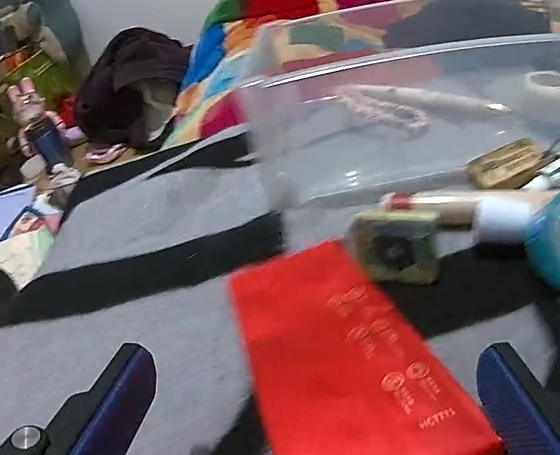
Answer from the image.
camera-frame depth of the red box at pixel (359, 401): 0.103 meters
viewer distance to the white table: Not in view
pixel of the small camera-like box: (394, 248)
